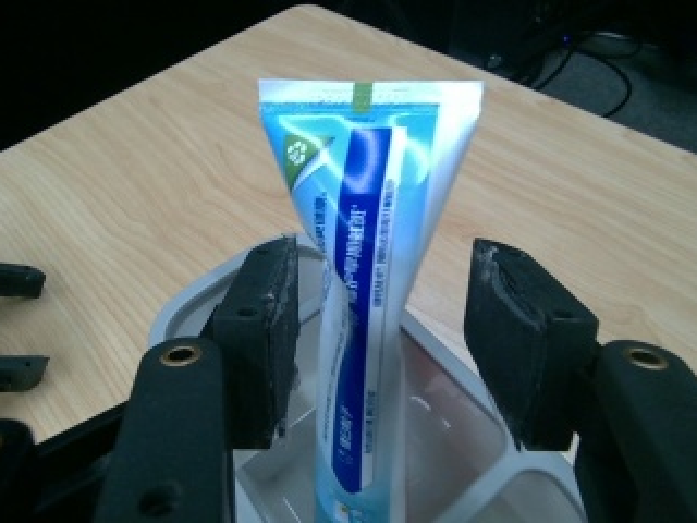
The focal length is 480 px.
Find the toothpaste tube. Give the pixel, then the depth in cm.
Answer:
[364, 284], 11.7 cm

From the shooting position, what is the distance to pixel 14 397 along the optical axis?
274 millimetres

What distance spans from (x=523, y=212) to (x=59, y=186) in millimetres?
368

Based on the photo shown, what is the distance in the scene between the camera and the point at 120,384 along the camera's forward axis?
0.276 meters

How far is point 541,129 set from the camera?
38.6 cm

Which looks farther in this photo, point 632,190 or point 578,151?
point 578,151

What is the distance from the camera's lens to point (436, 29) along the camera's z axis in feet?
4.802

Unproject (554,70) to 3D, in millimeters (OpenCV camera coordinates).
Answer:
(666, -617, 1528)

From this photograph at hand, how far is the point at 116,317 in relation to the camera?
1.001 feet

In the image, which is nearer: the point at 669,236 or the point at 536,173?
the point at 669,236

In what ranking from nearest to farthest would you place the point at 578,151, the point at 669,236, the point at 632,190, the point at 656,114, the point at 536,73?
the point at 669,236
the point at 632,190
the point at 578,151
the point at 656,114
the point at 536,73

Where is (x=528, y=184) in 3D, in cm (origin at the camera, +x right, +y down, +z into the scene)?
(13.2, -5.7, 34.9)

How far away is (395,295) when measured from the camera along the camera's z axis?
0.117 metres

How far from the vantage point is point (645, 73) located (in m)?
1.503

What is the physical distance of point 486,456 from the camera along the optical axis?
0.447ft

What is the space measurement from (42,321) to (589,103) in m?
1.544

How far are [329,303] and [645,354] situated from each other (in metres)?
0.072

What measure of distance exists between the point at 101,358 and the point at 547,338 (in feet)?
0.932
